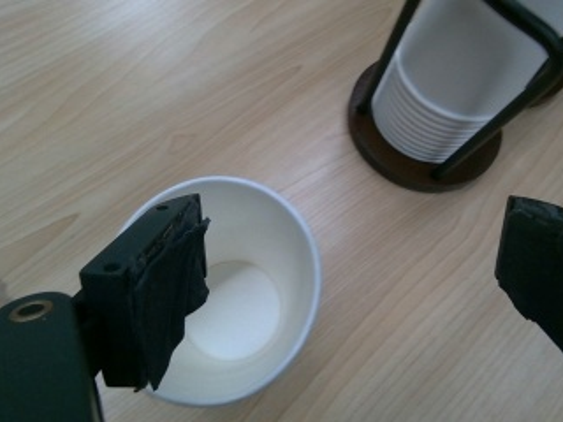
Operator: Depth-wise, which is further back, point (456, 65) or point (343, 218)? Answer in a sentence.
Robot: Comparing point (456, 65) with point (343, 218), the object at greater depth is point (343, 218).
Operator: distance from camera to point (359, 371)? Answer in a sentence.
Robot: Point (359, 371) appears at a camera distance of 20.5 cm.
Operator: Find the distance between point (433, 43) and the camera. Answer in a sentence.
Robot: The distance between the lens and point (433, 43) is 17.5 cm.
